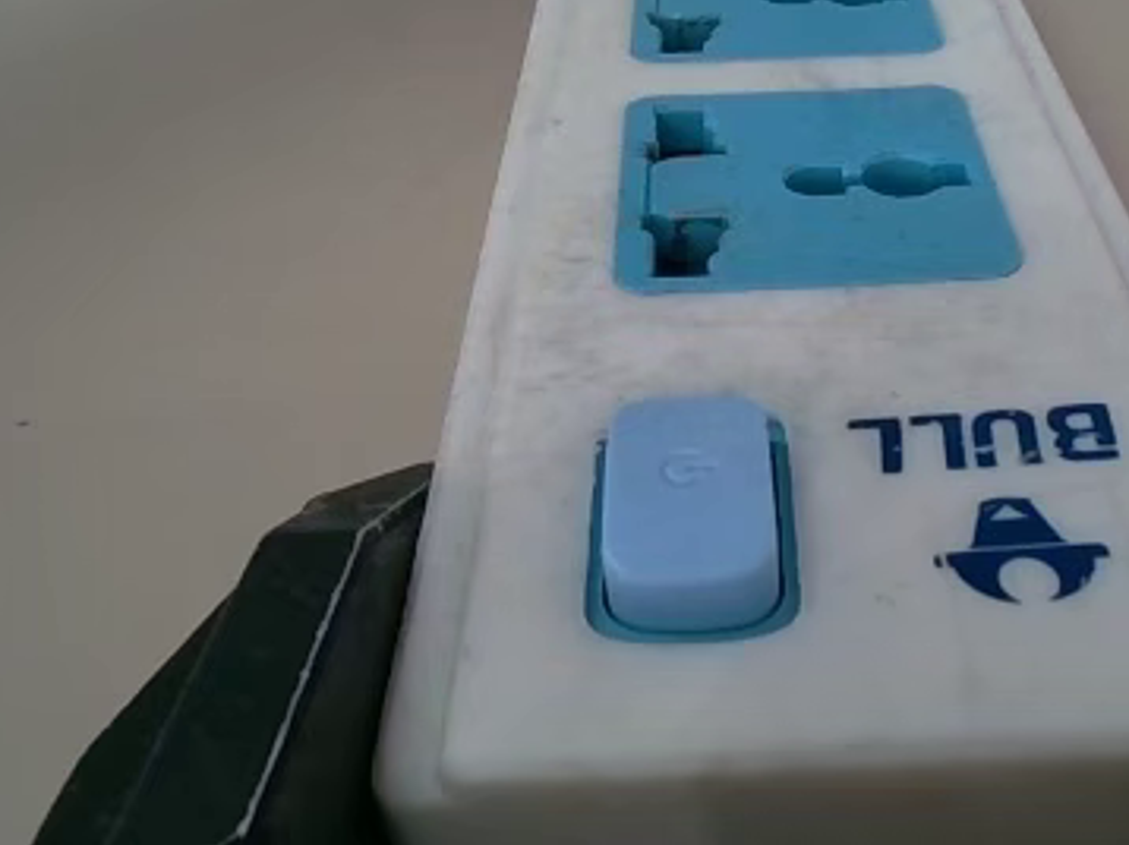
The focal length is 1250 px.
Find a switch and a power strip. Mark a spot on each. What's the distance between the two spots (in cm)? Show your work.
Switch: at (692, 502), depth ≈ 7.5 cm
Power strip: at (865, 641), depth ≈ 7.1 cm
Difference across the image ≈ 1.2 cm
Depth difference = 7.5 - 7.1 = 0.4 cm
Distance = sqrt(difference across the image^2 + depth difference^2) = sqrt(1.2^2 + 0.4^2) = 1.3 cm
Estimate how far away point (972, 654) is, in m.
0.070
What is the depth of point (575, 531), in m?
0.078
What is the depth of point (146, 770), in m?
0.061
